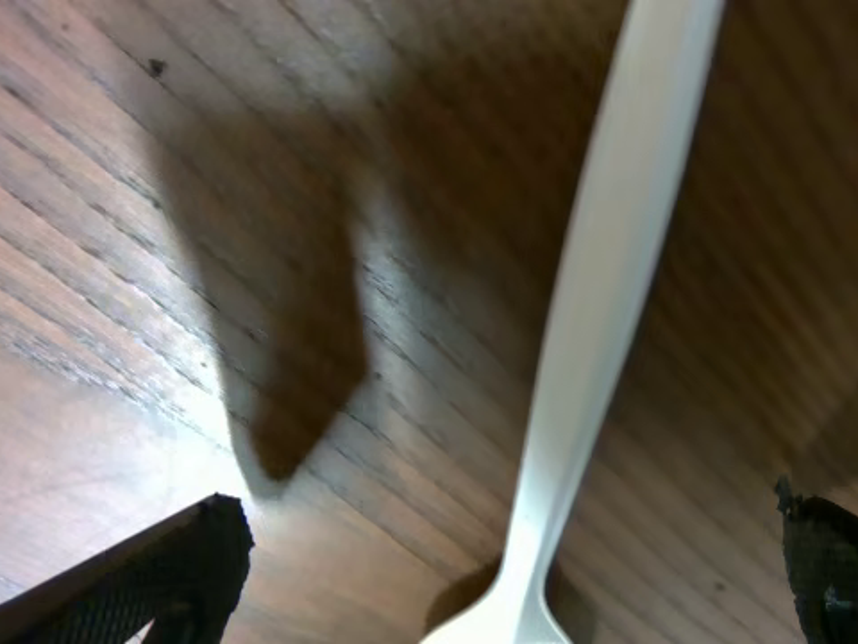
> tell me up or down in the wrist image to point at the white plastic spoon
Head up to aim at the white plastic spoon.
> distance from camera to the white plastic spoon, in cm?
About 6.8 cm from the camera.
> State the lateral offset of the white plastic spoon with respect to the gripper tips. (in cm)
Just about 1.7 cm to the right.
